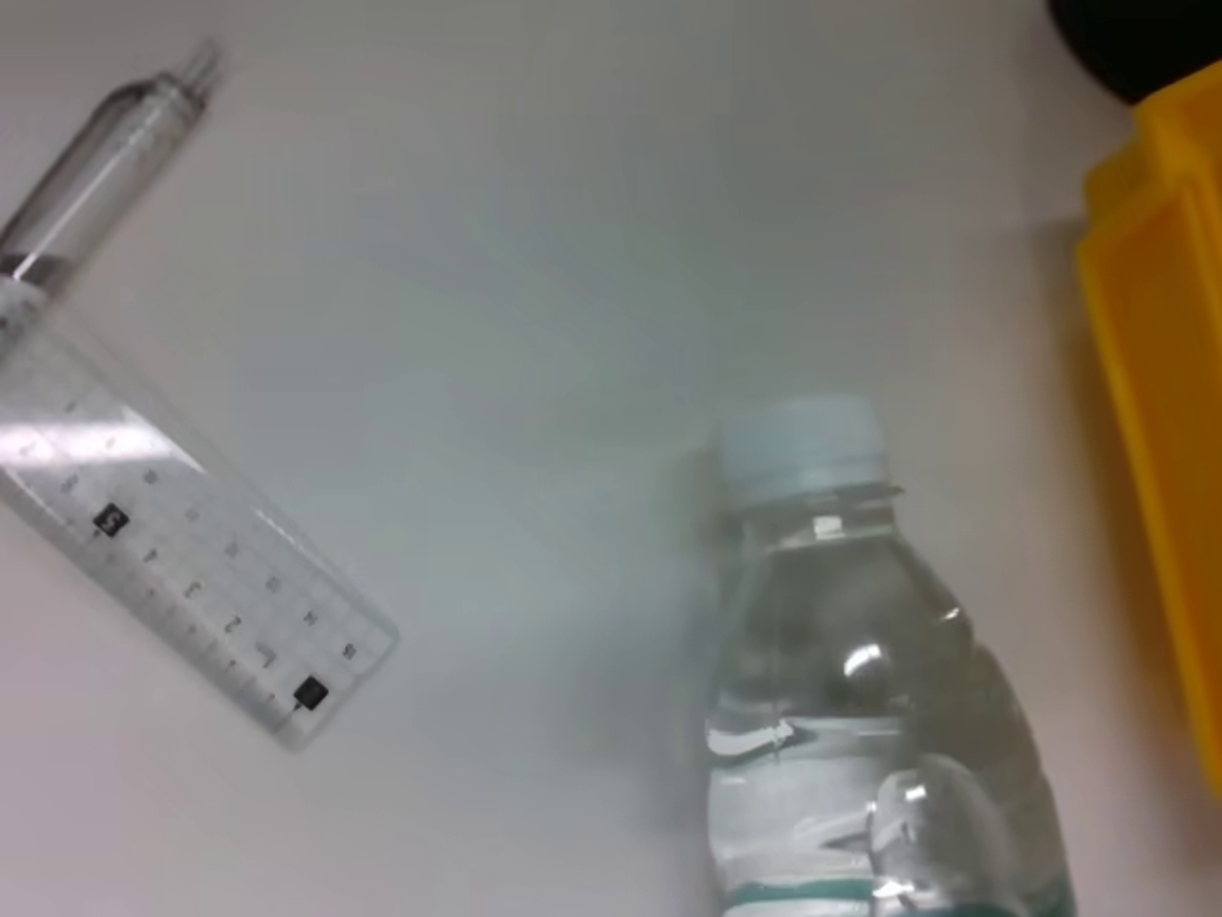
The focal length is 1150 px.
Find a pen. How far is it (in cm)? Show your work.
Pixel: (96, 172)
Endpoints: (13, 283), (208, 40)
Span in the image = sqrt((208 - 13)^2 + (283 - 40)^2) = 312 px
True span: about 6.4 cm
Distance from the camera = focal length * true span / span in the image = 1150 * 6.4 / 312 = 23.6 cm
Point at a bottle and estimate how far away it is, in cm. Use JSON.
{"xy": [869, 726], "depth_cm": 20.5}
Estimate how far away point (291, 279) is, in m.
0.237
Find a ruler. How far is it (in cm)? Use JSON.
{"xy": [193, 554], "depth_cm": 22.6}
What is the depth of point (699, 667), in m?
0.237
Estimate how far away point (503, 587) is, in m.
0.234
